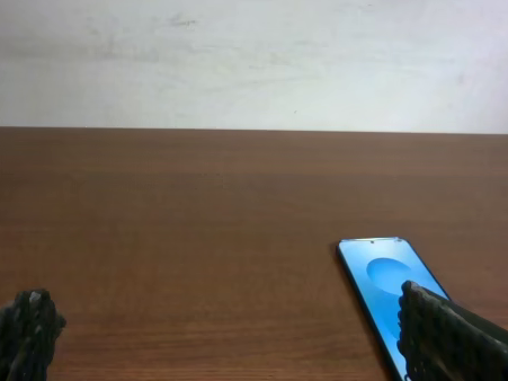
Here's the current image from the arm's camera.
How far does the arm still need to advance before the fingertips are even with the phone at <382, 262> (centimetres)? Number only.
20.5
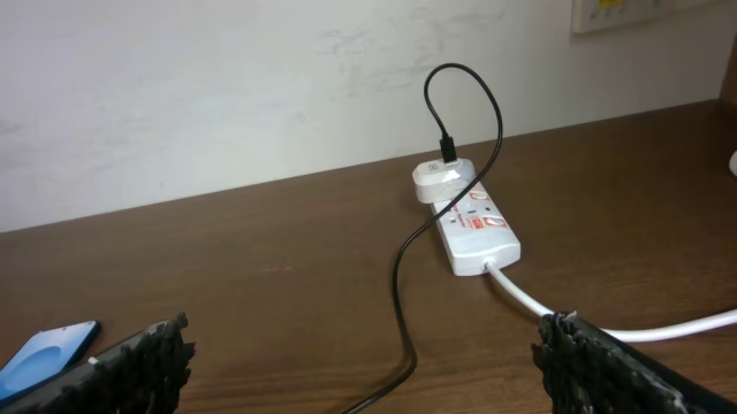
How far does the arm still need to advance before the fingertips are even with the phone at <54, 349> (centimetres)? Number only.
19.6
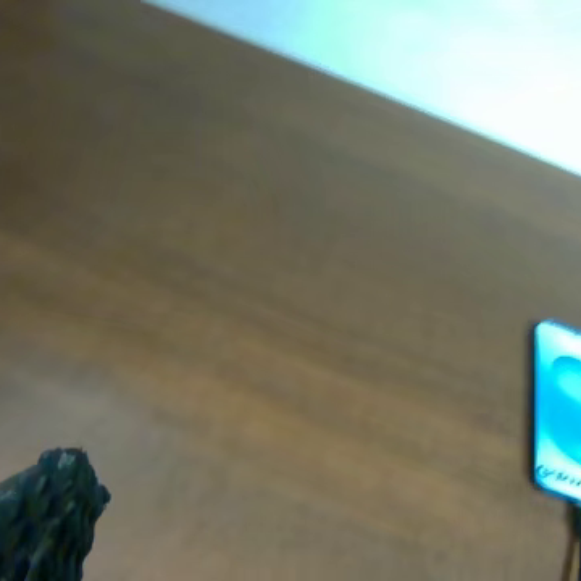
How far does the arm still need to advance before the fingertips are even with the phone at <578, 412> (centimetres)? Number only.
25.7
